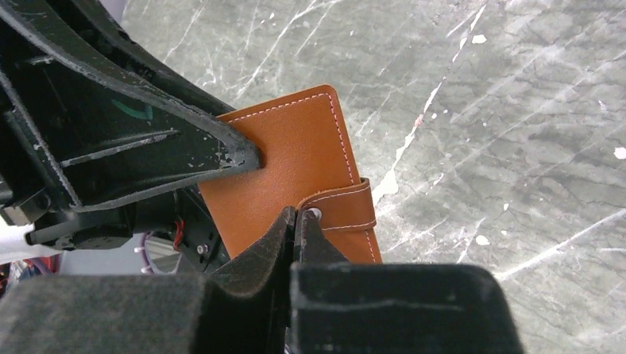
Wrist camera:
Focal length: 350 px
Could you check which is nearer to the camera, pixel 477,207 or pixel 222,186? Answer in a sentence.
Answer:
Pixel 222,186 is in front.
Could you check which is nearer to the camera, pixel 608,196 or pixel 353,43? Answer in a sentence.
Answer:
Pixel 608,196 is in front.
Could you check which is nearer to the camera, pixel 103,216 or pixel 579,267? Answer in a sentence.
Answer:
Pixel 579,267 is in front.
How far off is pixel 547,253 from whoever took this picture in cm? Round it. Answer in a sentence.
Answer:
The camera is 22cm from pixel 547,253.
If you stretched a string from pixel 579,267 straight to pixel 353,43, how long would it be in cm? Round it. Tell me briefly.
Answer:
~23cm
